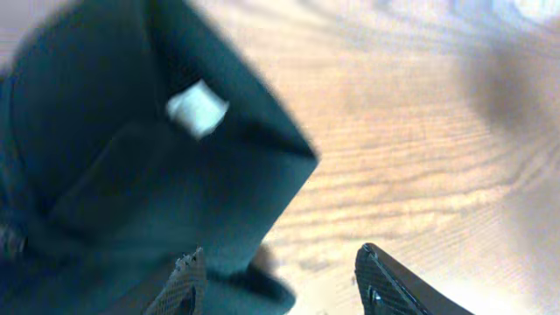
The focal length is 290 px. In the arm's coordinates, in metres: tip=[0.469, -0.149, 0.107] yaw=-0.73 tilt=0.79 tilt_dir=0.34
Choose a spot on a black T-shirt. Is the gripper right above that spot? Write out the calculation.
Black T-shirt: pixel (131, 157)
Going straight down, the gripper lands at: (210, 238)
Gap right in the picture: about -0.053 m
Gap up in the picture: about 0.049 m
Picture right, in the arm's axes = (cos(yaw), sin(yaw)) = (cos(-0.73), sin(-0.73)) = (0.745, -0.667)
Picture up, in the arm's axes = (-sin(yaw), cos(yaw)) = (0.667, 0.745)
Move = gap right * picture right + gap up * picture up = -0.053 * (0.745, -0.667) + 0.049 * (0.667, 0.745) = (-0.007, 0.072) m
Target = tip + move = (0.469, -0.149) + (-0.007, 0.072) = (0.462, -0.077) m
Distance to move = sqrt((-0.007)^2 + 0.072^2) = 0.072 m
Lined up (within 0.02 m)? 0.072 >= 0.02, so no
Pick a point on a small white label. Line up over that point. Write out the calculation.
Small white label: pixel (197, 110)
Going straight down, the gripper lands at: (210, 238)
Gap right in the picture: about -0.016 m
Gap up in the picture: about 0.088 m
Picture right, in the arm's axes = (cos(yaw), sin(yaw)) = (cos(-0.73), sin(-0.73)) = (0.745, -0.667)
Picture up, in the arm's axes = (-sin(yaw), cos(yaw)) = (0.667, 0.745)
Move = gap right * picture right + gap up * picture up = -0.016 * (0.745, -0.667) + 0.088 * (0.667, 0.745) = (0.047, 0.076) m
Target = tip + move = (0.469, -0.149) + (0.047, 0.076) = (0.516, -0.073) m
Distance to move = sqrt(0.047^2 + 0.076^2) = 0.089 m
Lined up before moving (within 0.02 m)? 0.089 >= 0.02, so no
